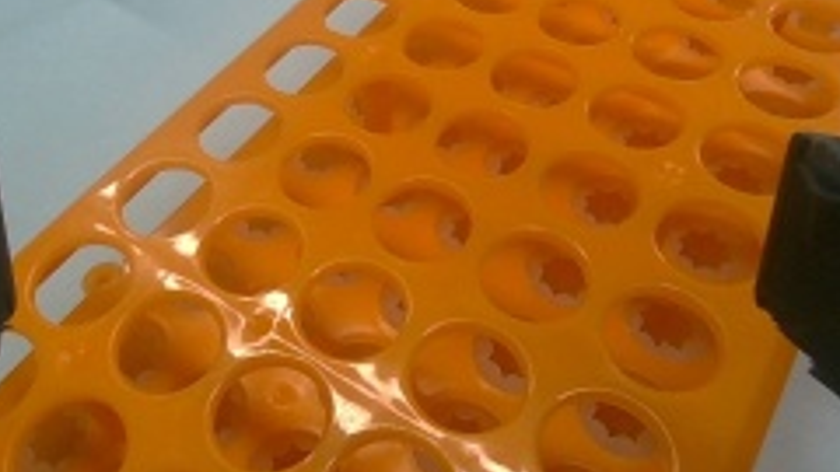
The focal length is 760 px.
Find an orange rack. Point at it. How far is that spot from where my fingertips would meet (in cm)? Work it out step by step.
Where the fingertips would meet: pixel (388, 211), depth ≈ 11.2 cm
Orange rack: pixel (404, 368), depth ≈ 12.2 cm
Forward = object depth - fingertip depth = 12.2 - 11.2 = 1.0 cm
Right of the fingertips ≈ 0.3 cm
Down from the fingertips ≈ 2.6 cm
Straight-line distance = √(forward² + right² + down²) = √(1.0² + 0.3² + 2.6²) = 2.8 cm
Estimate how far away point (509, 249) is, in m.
0.137
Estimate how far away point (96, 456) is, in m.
0.122
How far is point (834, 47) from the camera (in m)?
0.162
